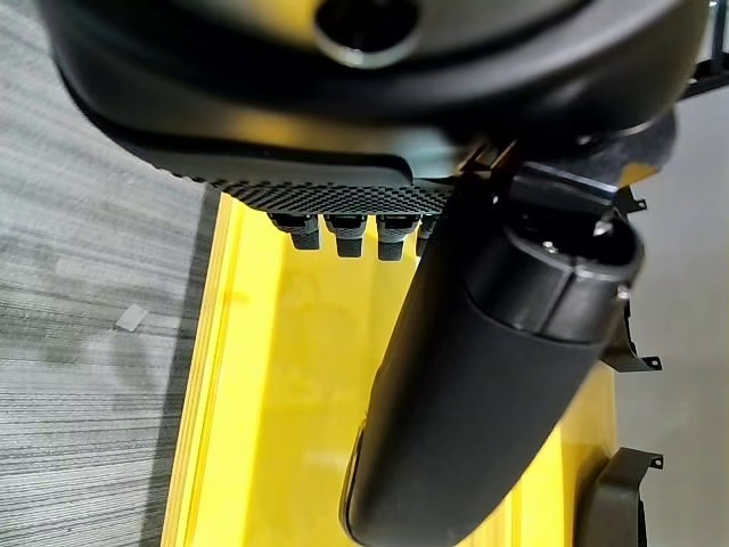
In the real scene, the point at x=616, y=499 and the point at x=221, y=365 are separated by 44 centimeters, point to point.
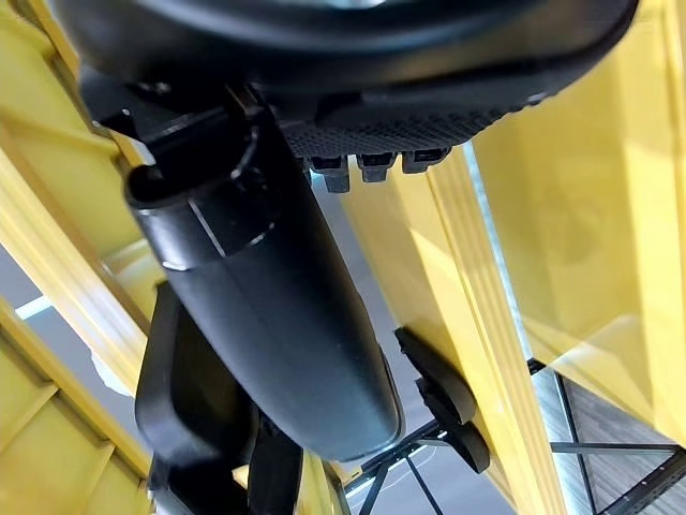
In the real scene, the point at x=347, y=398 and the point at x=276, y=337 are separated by 3 centimeters, point to point.
